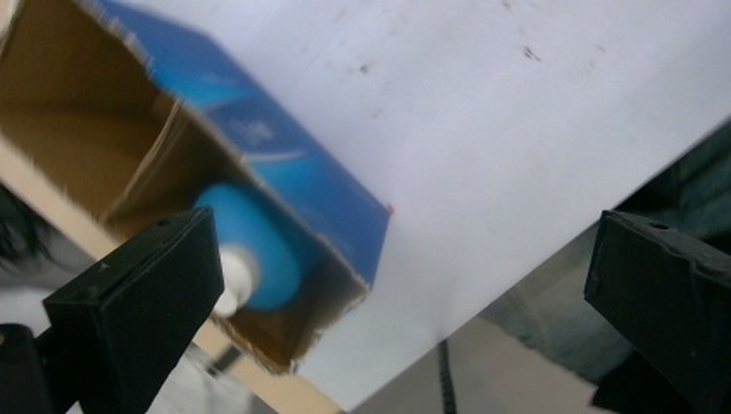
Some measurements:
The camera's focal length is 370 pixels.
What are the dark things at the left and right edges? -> They are the black jaws of the gripper.
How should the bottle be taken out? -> Grip it gently and lift it clear of the sides.
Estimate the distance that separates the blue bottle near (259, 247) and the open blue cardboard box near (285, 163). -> The distance is about 6.9 centimetres.
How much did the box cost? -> The photo doesn't show what the box cost, so I can't tell.
